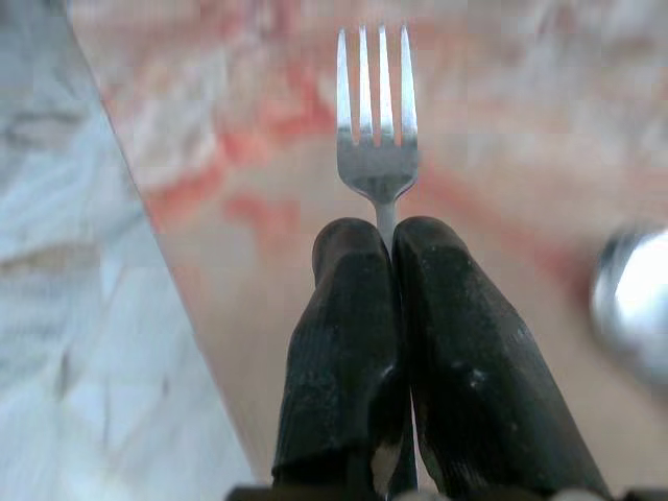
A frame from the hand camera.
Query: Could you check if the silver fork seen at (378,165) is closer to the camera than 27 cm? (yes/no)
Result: Yes
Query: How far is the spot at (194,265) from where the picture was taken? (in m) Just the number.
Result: 0.17
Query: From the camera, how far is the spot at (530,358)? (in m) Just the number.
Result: 0.06
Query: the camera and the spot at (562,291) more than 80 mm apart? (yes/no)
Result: Yes
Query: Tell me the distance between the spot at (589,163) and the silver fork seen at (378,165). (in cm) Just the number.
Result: 13
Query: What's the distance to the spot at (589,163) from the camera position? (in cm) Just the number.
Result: 19
